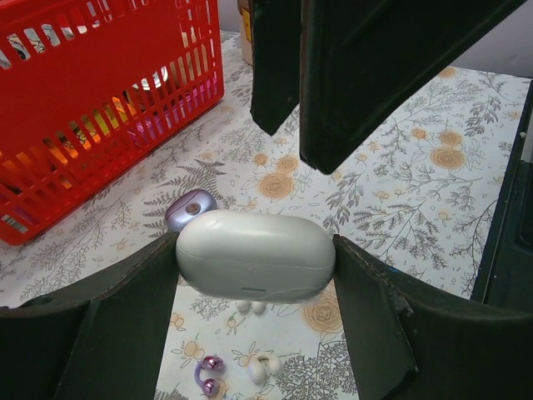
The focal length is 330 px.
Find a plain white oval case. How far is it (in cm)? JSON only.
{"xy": [237, 256], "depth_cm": 12.5}
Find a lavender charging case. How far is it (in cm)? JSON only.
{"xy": [196, 202], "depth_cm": 37.8}
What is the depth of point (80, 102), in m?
0.366
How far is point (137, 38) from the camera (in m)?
0.382
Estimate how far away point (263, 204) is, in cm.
40.0
